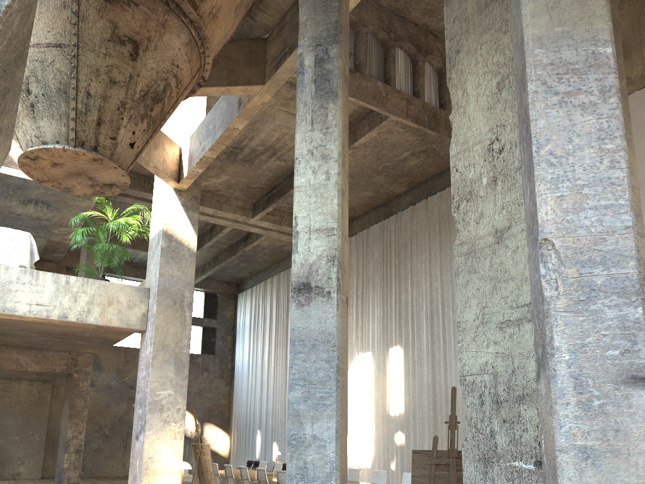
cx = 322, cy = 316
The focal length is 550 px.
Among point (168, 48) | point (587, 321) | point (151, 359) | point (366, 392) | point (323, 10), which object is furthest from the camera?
point (366, 392)

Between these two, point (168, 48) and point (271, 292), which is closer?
point (168, 48)

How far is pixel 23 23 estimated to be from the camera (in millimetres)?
1690

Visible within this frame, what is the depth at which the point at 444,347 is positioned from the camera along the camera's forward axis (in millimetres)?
15016

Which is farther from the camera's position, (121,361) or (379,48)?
(121,361)

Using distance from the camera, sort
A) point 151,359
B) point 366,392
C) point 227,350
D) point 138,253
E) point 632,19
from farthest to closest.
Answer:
point 227,350 → point 138,253 → point 366,392 → point 632,19 → point 151,359

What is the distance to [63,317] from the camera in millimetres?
8331

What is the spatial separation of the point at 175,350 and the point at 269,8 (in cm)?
505

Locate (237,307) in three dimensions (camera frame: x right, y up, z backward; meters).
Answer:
(-4.18, 0.45, -27.32)

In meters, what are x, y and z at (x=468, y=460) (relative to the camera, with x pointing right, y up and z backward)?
(0.83, -0.82, -3.15)

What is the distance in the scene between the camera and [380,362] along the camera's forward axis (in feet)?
56.7

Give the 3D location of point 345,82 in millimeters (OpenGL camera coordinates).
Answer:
(166, 1693, -4006)

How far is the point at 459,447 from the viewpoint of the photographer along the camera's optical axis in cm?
1410

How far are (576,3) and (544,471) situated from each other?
182 centimetres

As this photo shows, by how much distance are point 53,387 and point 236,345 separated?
8.17 metres

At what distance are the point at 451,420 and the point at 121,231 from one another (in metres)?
7.38

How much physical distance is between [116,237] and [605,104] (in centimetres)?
2137

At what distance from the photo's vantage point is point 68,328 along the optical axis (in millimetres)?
11670

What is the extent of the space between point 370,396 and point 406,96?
895cm

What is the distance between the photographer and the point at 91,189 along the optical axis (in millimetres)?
4688

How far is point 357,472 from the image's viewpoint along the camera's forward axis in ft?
40.2

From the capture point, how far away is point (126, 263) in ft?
82.2

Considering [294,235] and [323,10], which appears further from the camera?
[323,10]
